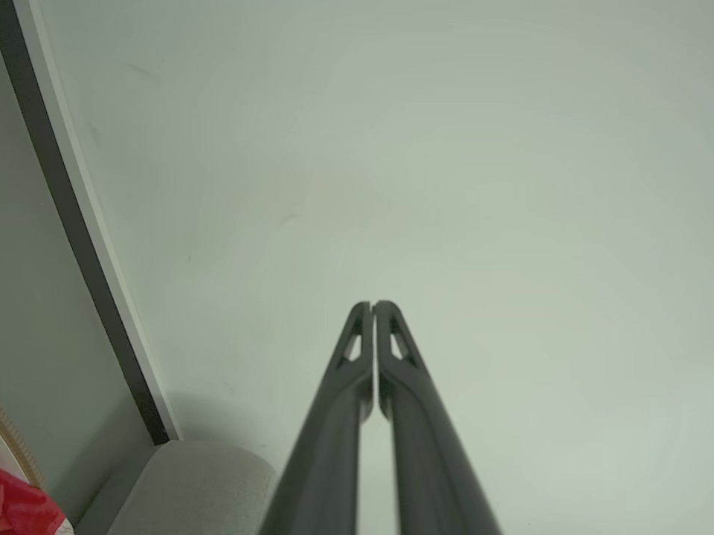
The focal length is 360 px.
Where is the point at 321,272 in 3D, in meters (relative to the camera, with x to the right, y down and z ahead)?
(-0.059, 0.008, 0.627)

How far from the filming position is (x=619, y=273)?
23.83 inches

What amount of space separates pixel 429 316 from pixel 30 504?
58.6cm

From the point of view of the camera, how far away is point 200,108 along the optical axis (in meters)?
0.519

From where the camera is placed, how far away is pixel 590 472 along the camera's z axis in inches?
32.56

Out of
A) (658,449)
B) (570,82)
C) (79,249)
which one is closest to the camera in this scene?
(570,82)

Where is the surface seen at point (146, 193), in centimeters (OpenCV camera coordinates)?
(-33.0, -11.7, 57.8)

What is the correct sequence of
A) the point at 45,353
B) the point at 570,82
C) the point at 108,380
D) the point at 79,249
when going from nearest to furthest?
1. the point at 570,82
2. the point at 45,353
3. the point at 79,249
4. the point at 108,380

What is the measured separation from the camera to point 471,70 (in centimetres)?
48.4

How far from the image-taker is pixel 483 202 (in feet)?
1.846

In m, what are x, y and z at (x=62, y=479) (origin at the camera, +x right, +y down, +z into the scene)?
(-0.489, 0.353, 0.577)

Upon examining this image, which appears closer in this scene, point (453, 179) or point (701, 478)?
point (453, 179)

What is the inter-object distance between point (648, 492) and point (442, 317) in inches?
30.51

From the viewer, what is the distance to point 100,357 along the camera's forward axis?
678 mm

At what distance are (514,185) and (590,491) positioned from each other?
0.836m

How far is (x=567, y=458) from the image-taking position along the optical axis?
0.812 metres

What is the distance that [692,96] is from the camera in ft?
1.584

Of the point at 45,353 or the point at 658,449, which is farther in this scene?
the point at 658,449

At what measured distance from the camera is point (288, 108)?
0.514 m

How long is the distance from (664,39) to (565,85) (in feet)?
0.437

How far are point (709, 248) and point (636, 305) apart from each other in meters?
0.143

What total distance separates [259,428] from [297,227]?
1.634 feet

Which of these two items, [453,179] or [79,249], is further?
[79,249]
